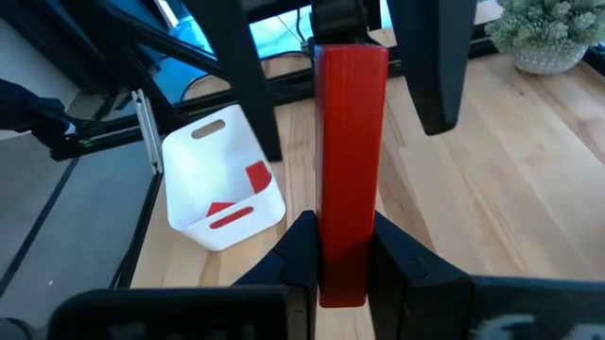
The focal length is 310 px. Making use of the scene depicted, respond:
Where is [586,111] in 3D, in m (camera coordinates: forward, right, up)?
(0.426, 0.389, 0.083)

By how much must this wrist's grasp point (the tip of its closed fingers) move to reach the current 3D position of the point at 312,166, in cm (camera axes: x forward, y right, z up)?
(37.2, -0.4, 2.6)

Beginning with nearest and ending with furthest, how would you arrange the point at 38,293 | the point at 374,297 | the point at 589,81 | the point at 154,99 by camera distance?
the point at 374,297, the point at 589,81, the point at 154,99, the point at 38,293

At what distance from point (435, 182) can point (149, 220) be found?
0.434m

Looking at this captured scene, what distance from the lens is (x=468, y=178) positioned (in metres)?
0.404

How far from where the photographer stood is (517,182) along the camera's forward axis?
15.18 inches

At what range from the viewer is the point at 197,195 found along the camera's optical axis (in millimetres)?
476

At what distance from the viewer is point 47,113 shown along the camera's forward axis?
1.924 feet

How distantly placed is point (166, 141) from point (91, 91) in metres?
2.904

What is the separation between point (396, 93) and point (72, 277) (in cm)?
160.4

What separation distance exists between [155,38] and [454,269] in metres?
0.554

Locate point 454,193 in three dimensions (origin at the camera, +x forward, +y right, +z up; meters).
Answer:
(0.396, 0.189, -0.028)

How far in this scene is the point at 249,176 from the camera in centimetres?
45.7

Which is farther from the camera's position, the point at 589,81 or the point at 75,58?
the point at 75,58

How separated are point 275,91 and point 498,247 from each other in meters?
0.436

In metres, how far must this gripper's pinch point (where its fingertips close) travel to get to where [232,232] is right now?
0.313

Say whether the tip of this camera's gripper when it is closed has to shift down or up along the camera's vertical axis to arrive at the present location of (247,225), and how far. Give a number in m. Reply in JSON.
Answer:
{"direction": "down", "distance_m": 0.051}

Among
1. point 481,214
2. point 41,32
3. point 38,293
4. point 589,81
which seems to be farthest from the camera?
point 41,32

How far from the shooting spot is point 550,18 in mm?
406

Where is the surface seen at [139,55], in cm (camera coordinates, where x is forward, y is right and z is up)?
(52.8, -29.3, 20.2)

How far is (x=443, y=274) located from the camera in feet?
0.206

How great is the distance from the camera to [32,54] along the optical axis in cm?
235.4

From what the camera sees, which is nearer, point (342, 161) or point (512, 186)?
point (342, 161)

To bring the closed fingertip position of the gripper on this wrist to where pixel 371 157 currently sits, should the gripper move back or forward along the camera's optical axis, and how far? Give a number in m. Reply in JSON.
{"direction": "back", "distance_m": 0.031}

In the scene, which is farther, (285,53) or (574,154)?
(285,53)

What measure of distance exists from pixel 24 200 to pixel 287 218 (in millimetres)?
2434

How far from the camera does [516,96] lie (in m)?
0.472
